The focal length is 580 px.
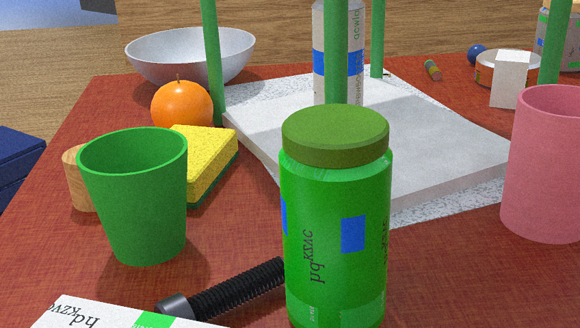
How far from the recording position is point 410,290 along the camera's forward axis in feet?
1.354

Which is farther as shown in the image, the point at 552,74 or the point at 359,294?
the point at 552,74

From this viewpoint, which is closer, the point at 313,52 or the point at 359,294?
the point at 359,294

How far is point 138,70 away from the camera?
75.6 cm

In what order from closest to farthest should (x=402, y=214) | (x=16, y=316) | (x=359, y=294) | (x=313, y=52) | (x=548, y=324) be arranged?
(x=359, y=294) → (x=548, y=324) → (x=16, y=316) → (x=402, y=214) → (x=313, y=52)

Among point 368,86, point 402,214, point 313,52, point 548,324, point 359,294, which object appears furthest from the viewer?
point 368,86

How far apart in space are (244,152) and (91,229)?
0.185m

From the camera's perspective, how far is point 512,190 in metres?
0.461

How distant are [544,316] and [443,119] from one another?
29.2cm

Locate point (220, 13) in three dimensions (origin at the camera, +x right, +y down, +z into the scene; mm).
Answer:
(-134, -292, 1118)

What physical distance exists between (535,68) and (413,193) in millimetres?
336

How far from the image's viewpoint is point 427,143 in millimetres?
585

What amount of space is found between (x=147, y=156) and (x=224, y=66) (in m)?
0.290

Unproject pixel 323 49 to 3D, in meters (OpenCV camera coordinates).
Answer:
(0.033, -0.114, 0.575)

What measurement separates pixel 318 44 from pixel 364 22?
0.050 meters

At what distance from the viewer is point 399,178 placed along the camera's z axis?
52.4 centimetres

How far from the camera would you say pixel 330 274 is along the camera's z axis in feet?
1.111

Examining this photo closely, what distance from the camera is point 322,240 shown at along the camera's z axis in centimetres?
32.9

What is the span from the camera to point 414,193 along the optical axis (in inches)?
19.82

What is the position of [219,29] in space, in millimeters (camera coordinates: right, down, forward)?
(-105, -201, 863)

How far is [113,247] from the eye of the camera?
1.472ft

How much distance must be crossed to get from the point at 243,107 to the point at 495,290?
37.9cm

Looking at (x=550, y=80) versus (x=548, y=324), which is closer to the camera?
(x=548, y=324)
